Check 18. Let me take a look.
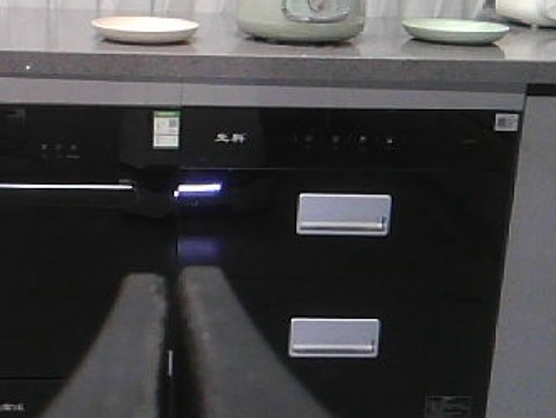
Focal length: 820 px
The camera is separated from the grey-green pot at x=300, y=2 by 1.43 metres.
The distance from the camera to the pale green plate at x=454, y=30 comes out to 1.57 metres.
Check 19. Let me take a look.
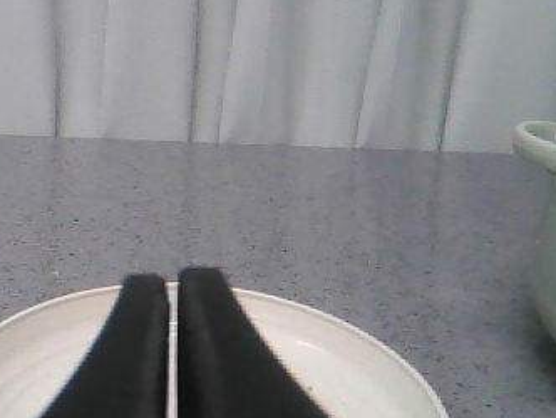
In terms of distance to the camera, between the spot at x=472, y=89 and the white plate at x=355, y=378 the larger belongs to the spot at x=472, y=89.
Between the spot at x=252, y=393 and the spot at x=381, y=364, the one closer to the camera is the spot at x=252, y=393.
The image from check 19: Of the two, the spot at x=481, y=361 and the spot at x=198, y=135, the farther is the spot at x=198, y=135.
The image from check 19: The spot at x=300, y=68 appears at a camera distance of 0.79 metres.
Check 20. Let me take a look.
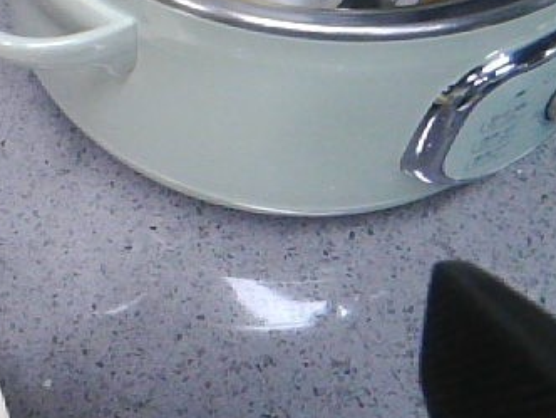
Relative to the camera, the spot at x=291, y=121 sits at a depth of 0.26 metres.
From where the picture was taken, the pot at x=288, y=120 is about 0.26 metres away.
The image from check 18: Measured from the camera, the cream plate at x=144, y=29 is 1.52 metres away.
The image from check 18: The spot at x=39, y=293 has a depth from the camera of 1.42 metres.
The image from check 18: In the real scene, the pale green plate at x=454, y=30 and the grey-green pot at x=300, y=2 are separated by 0.32 metres, point to point.
